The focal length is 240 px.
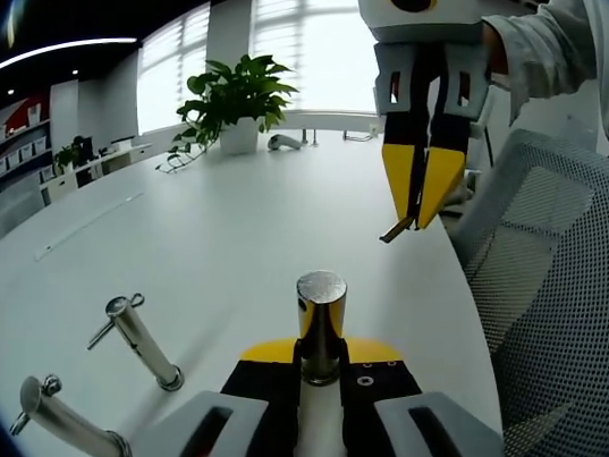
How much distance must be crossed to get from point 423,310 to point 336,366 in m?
0.084

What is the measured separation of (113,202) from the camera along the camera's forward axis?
40.6cm

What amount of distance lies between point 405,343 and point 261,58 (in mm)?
816

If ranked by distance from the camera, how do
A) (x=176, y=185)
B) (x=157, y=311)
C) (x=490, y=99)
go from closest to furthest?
(x=490, y=99)
(x=157, y=311)
(x=176, y=185)

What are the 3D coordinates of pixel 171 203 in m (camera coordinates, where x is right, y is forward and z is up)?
(-0.232, 0.370, 0.044)

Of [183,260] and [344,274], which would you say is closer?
[344,274]

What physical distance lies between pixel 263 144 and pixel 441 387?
3.389ft

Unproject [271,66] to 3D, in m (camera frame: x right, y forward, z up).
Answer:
(-0.117, 0.664, 0.543)

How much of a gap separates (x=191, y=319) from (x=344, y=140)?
1.112m

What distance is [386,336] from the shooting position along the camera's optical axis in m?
0.136

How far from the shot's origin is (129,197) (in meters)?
0.424

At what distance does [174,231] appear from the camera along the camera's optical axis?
0.273m

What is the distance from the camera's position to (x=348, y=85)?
6.558 feet

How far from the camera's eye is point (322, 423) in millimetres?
88

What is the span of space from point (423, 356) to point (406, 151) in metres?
0.123

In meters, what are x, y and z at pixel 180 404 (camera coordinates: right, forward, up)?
(-0.069, 0.091, -0.095)

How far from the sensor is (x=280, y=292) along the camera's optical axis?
0.180 m

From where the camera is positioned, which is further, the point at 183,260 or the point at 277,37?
the point at 277,37

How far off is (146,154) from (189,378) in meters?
3.388

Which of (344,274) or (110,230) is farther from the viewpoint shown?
(110,230)

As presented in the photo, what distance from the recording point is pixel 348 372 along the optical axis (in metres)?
0.072

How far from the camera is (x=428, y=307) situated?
0.506 feet

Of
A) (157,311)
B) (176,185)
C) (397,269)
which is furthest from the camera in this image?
(176,185)
